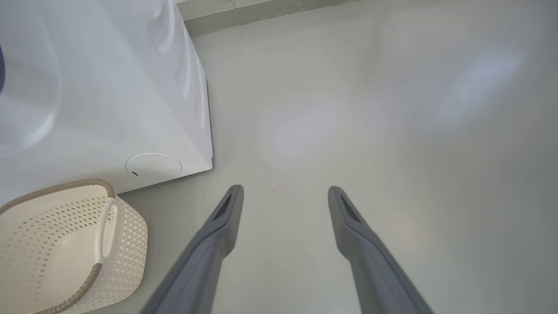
Are the camera and the round white service cover at [153, 166] separated by more than 240 millimeters?
A) Yes
B) No
-> A)
Pick the nearer of point [318, 108] and point [108, 22].
A) point [108, 22]
B) point [318, 108]
-> A)
What is the distance between point [318, 108] and point [180, 35], measured point to point?
A) 396 millimeters
B) 738 millimeters
-> A)
Distance of point [180, 35] from the lens?
A) 517 millimeters
B) 1065 millimeters
-> A)
Work out how far point [438, 23] is from the camera's viewpoint.
A) 766 millimeters
B) 1513 millimeters
-> A)
the depth at point [434, 84]?
A) 148 millimeters
B) 598 millimeters
C) 298 millimeters
-> B)
I need the actual distance from point [438, 23] to the round white service cover at [153, 166], not the on-screen one.
A) 1056 millimeters
B) 2220 millimeters
-> A)
